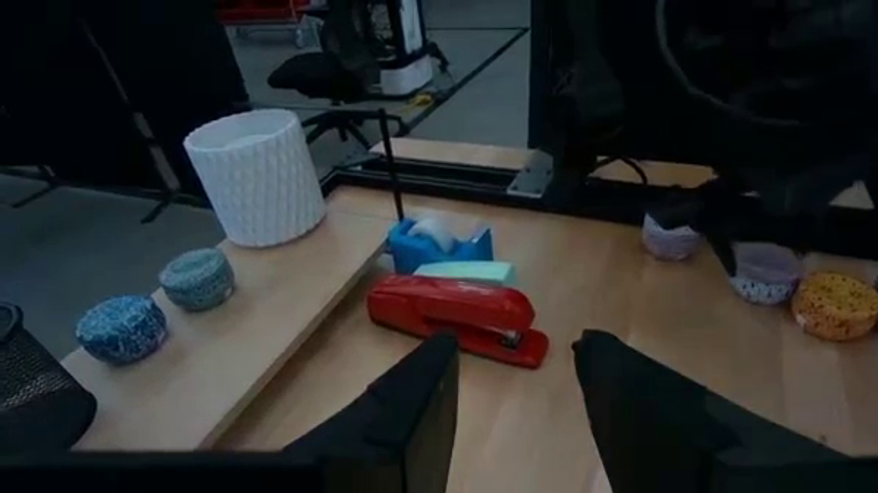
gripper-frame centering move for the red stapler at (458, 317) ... Left: 1 inch / down: 5 inches.
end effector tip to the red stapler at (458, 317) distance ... 13 inches.
